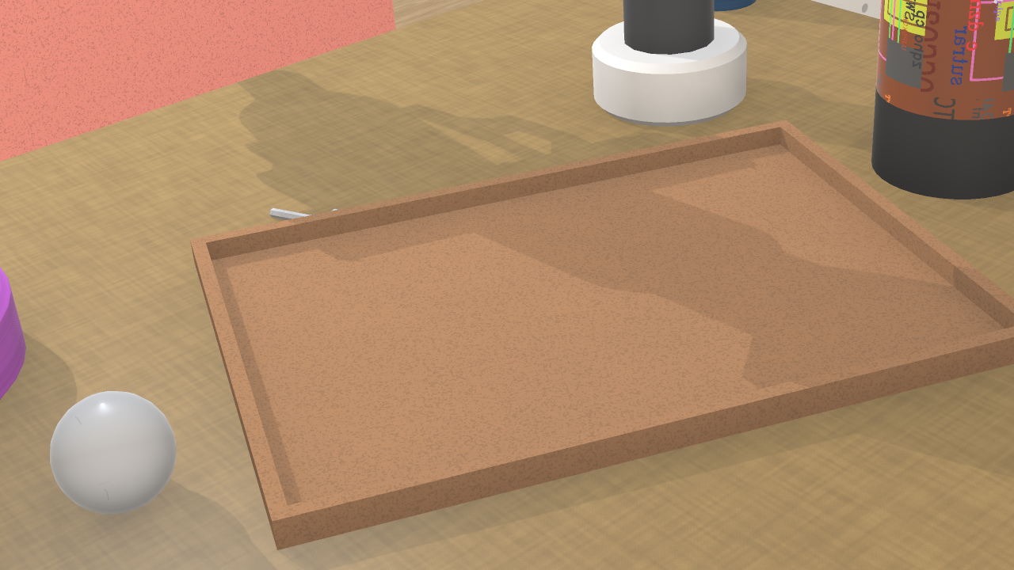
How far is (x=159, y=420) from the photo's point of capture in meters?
0.510

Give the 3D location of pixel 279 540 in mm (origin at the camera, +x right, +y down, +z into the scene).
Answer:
(-76, 86, 495)

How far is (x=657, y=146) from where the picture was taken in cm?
72.6

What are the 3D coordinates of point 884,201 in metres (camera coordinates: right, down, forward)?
(0.169, -0.037, 0.659)

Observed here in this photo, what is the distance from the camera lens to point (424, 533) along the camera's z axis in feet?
1.638

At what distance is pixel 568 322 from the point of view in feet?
1.987

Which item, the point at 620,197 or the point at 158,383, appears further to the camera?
the point at 620,197

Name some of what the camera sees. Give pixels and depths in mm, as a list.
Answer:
- ball (112, 452): 495 mm

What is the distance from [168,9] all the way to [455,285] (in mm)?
646

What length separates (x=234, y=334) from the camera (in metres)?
0.615

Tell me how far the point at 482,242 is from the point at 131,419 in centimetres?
21.5

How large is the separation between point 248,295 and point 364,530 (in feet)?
0.569

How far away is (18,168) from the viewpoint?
2.577 ft

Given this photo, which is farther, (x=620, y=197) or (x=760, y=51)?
(x=760, y=51)

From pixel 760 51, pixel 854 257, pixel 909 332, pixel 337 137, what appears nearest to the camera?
pixel 909 332

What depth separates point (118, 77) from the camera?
1.184 meters

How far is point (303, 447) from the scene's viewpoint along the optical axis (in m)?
0.542

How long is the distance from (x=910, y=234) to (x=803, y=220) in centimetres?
5.2
